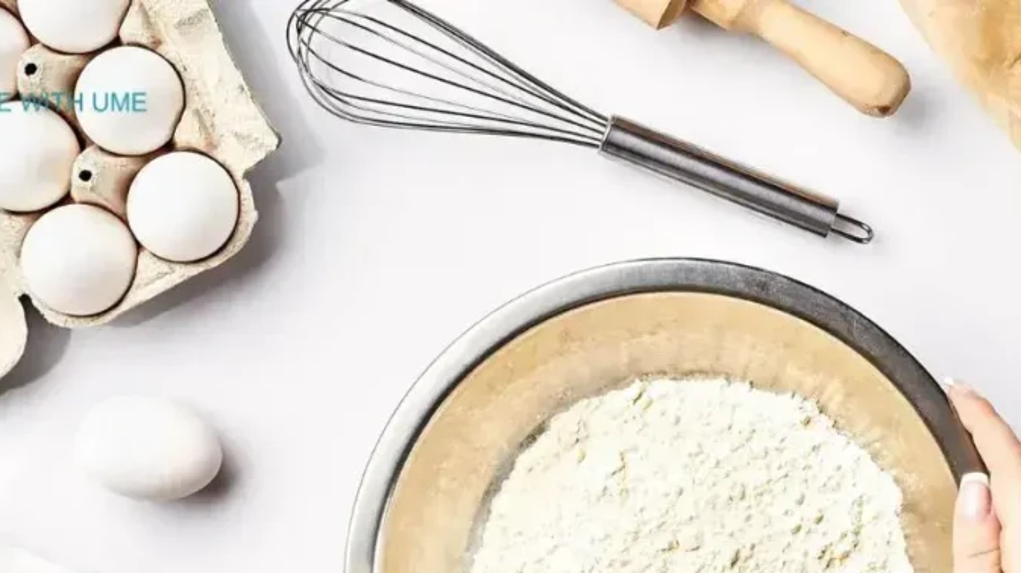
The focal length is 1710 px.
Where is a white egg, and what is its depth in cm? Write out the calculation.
Location: (147, 447)
Edge pixels: (78, 435), (223, 461)
Size in pixels = √((223 − 78)² + (461 − 435)²) = 147 px
Real size ≈ 5.7 cm
Distance from the camera = focal length × real size / size in pixels = 1710 × 5.7 / 147 = 66.3 cm
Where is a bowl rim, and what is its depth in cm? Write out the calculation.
Location: (628, 287)
Edge pixels: (381, 431), (983, 463)
Size in pixels = √((983 − 381)² + (463 − 431)²) = 603 px
Real size ≈ 21.4 cm
Distance from the camera = focal length × real size / size in pixels = 1710 × 21.4 / 603 = 60.7 cm
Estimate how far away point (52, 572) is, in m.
0.676
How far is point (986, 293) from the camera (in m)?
0.691
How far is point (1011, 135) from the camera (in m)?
0.678
